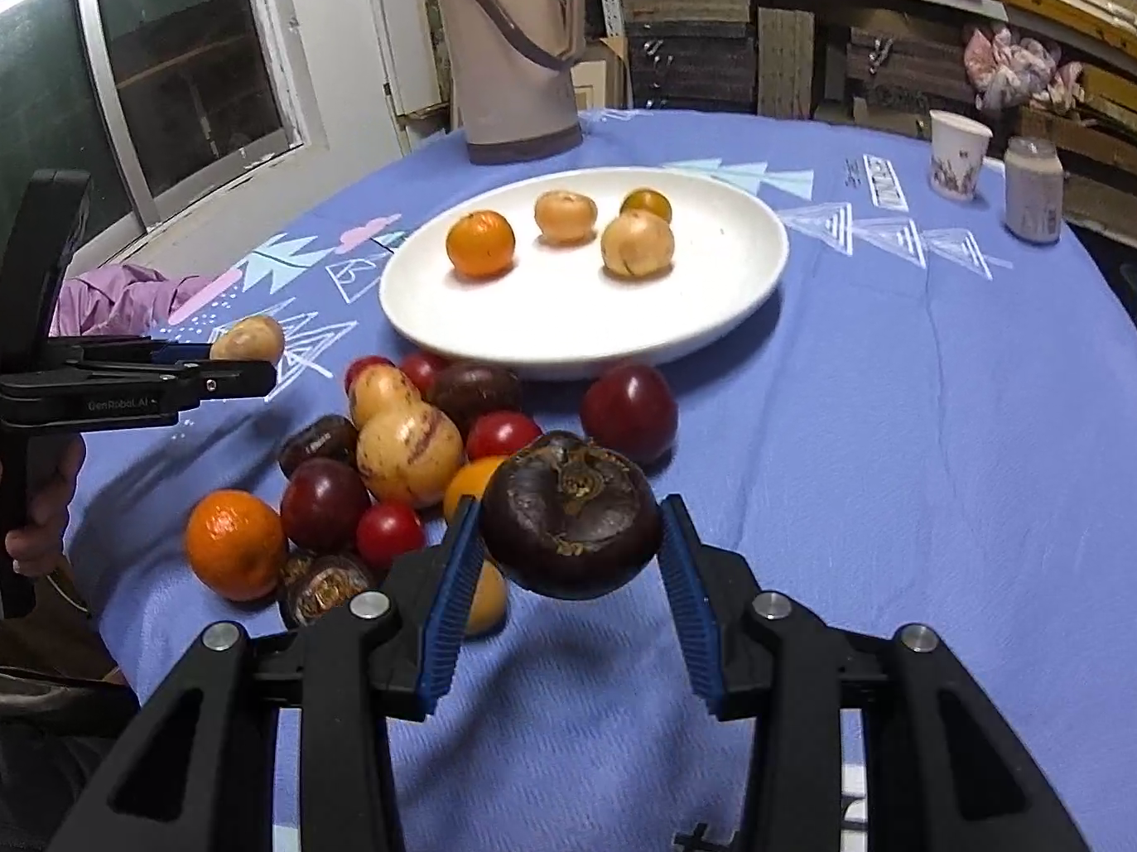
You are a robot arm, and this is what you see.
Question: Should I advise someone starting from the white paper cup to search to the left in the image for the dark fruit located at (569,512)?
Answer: Yes

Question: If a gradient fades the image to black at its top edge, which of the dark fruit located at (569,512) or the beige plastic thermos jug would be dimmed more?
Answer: The beige plastic thermos jug

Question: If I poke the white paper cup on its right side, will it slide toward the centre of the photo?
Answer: Yes

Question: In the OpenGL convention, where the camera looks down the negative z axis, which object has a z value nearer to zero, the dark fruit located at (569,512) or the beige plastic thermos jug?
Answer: The dark fruit

